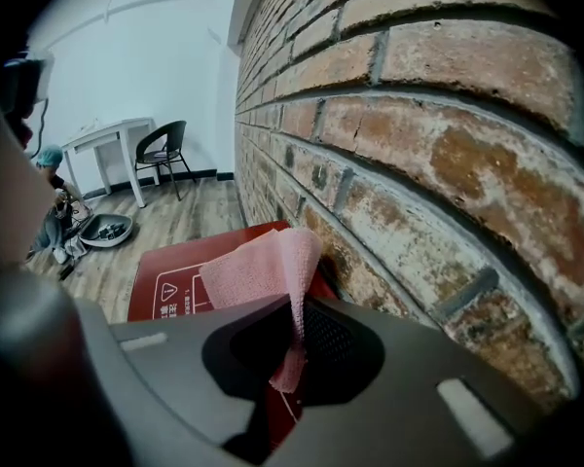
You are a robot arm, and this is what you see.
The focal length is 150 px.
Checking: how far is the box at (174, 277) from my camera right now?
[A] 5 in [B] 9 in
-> A
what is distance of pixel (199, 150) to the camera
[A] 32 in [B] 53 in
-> B
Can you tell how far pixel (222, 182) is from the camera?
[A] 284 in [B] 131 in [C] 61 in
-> C
